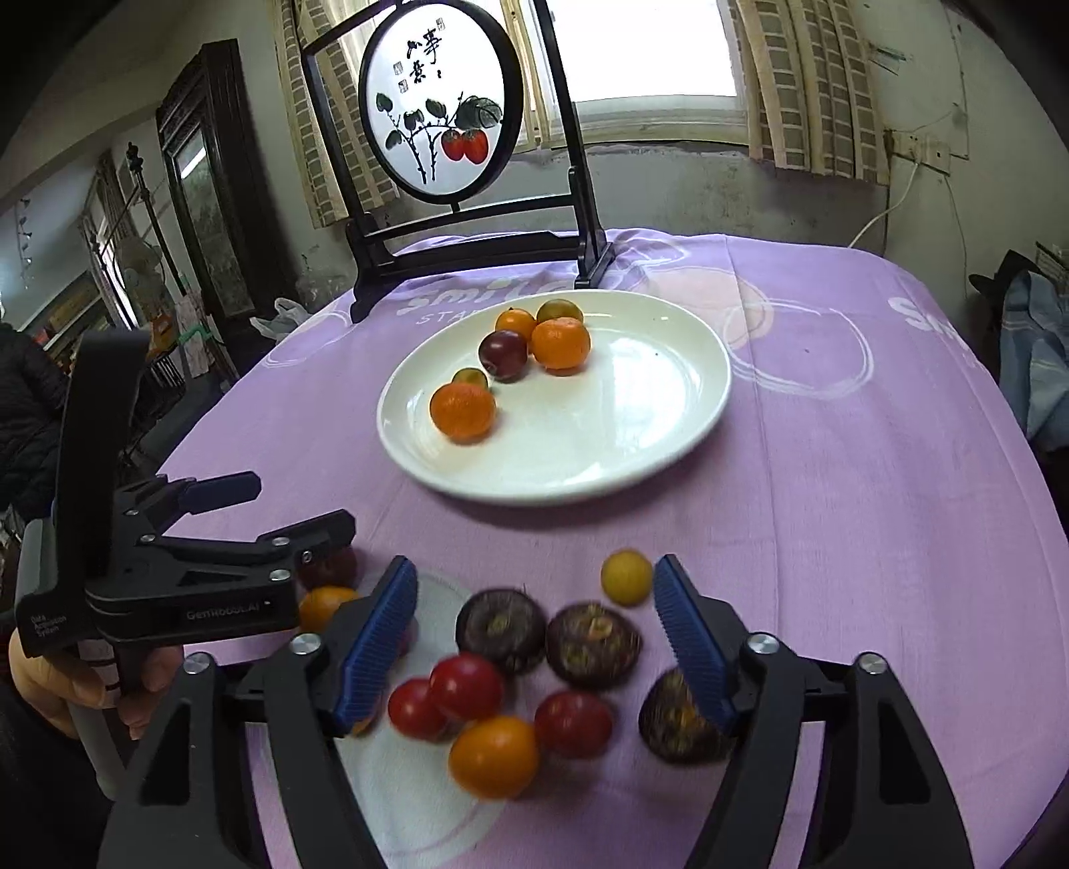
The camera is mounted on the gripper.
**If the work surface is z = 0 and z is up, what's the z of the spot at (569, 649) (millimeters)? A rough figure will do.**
22 mm.

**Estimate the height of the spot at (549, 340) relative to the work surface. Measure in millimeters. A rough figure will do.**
34 mm.

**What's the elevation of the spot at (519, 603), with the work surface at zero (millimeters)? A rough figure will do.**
18 mm.

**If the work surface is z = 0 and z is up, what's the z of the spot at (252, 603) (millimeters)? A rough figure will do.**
102 mm.

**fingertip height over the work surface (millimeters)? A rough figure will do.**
73 mm.

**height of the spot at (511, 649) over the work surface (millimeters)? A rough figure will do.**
19 mm.

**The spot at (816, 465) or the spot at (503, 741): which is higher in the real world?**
The spot at (503, 741).

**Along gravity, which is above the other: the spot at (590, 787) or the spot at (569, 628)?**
The spot at (569, 628).

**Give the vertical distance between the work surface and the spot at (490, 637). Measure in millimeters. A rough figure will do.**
19 mm.

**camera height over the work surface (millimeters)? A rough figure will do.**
190 mm.

